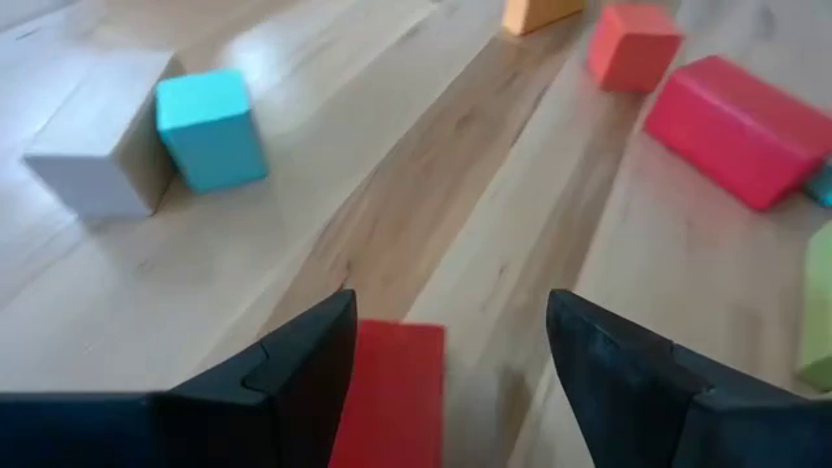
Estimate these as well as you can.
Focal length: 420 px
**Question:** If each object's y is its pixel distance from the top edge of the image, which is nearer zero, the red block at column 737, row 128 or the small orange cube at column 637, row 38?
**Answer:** The small orange cube

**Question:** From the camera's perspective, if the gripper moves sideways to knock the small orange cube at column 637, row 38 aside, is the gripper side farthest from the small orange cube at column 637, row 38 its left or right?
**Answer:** Left

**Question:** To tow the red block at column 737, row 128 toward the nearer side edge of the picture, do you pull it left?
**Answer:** No

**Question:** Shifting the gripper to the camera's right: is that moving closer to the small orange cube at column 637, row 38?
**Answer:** Yes

